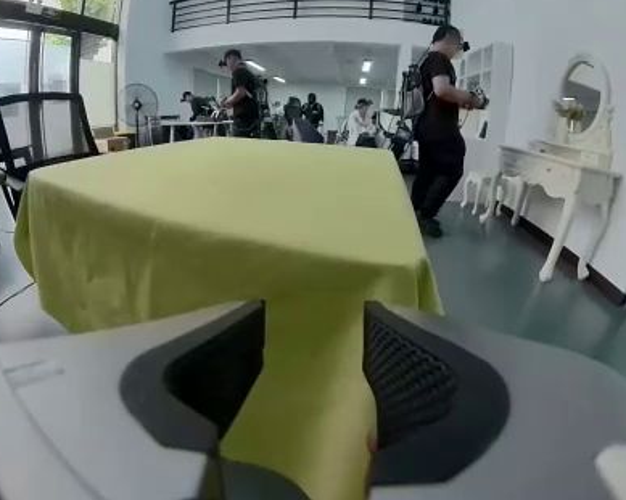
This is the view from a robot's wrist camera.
The spot at column 131, row 16 and the spot at column 485, row 52 differ in depth, and the closer of them is the spot at column 485, row 52.
The photo places the spot at column 414, row 52 at a depth of 3.29 metres.
The distance between the lens and the spot at column 498, row 233 is 1.82 metres.
